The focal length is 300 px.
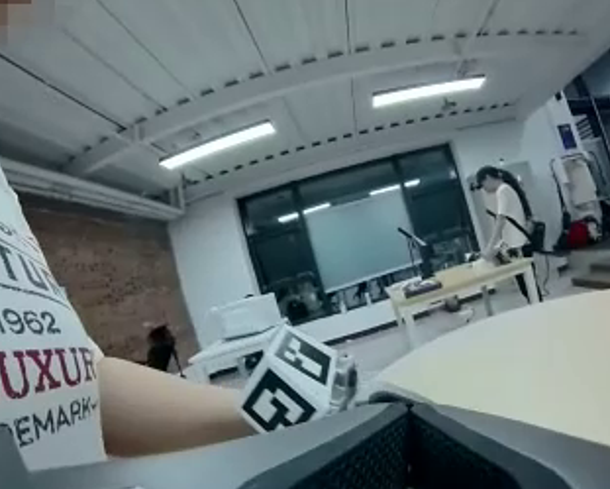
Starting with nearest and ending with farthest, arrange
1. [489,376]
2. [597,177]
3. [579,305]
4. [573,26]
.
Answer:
[489,376] < [579,305] < [573,26] < [597,177]

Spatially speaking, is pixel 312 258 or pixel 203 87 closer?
pixel 203 87

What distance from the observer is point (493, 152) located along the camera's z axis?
12.057 feet

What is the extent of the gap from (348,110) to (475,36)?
167.0 centimetres

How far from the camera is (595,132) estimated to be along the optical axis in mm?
3458

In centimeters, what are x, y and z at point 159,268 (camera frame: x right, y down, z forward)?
(-202.6, 31.5, 423.5)

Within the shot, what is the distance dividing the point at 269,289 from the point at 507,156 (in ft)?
13.568

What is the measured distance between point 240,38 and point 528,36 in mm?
2665

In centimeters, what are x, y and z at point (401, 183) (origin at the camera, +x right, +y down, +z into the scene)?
(139.9, -92.9, 423.6)

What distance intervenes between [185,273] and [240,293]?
911mm

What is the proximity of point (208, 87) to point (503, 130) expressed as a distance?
3.985m

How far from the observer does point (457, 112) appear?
3708 millimetres

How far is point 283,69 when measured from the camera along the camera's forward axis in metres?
2.467

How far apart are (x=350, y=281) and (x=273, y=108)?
2.539 metres

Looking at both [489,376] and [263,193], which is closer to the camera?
[489,376]

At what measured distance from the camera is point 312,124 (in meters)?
3.593

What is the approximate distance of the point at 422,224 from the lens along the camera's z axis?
4.142 meters

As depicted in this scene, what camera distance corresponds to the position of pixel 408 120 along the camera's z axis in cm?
383.5

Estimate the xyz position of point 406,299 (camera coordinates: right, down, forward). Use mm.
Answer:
(598, 337, 1693)

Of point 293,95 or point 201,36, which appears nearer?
point 201,36

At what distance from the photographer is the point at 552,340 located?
0.510m

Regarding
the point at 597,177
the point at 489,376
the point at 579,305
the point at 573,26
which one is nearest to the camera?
the point at 489,376

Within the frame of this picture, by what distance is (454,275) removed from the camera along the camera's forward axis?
73.44 inches
